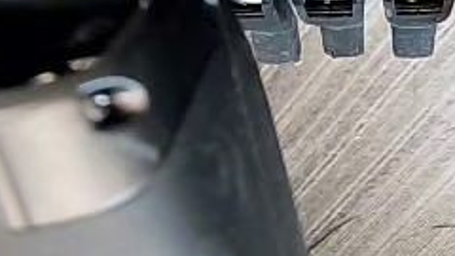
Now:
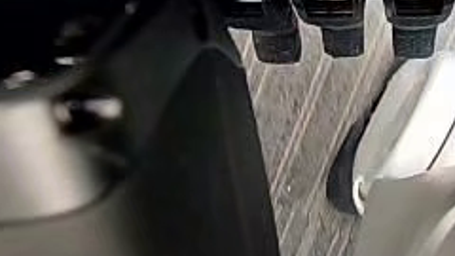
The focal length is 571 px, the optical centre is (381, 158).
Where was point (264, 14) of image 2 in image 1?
on the gripper
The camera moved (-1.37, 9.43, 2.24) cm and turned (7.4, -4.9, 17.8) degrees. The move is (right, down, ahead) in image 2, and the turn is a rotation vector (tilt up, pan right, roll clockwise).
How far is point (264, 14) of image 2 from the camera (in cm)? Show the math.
In image 1: it moves with the camera, so can't triangulate
Estimated depth ≈ 10.8 cm
